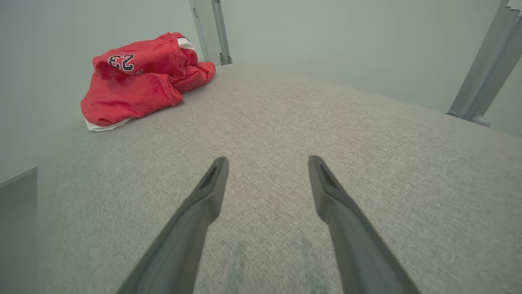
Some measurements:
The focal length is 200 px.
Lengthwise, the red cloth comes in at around 21 cm.
